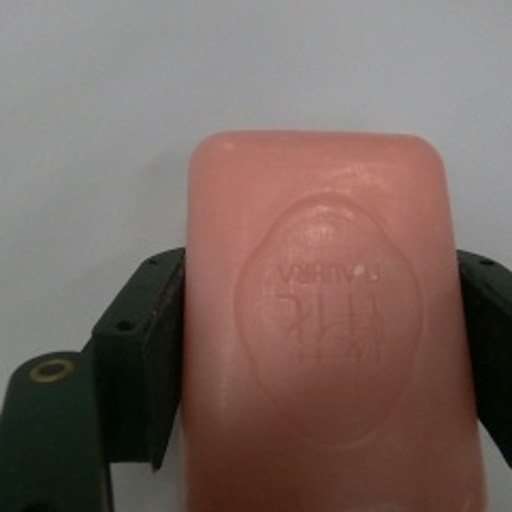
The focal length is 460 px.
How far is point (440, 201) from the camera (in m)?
0.087
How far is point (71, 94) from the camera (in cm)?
12.3
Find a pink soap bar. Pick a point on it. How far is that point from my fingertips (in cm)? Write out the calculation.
Where the fingertips would meet: pixel (306, 287), depth ≈ 11.4 cm
Pink soap bar: pixel (331, 417), depth ≈ 7.5 cm
Forward = object depth − fingertip depth = 7.5 − 11.4 = -3.9 cm
Right of the fingertips ≈ 0.1 cm
Down from the fingertips ≈ 1.8 cm
Straight-line distance = √(forward² + right² + down²) = √((-3.9)² + 0.1² + 1.8²) = 4.3 cm
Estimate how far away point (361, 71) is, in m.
0.129
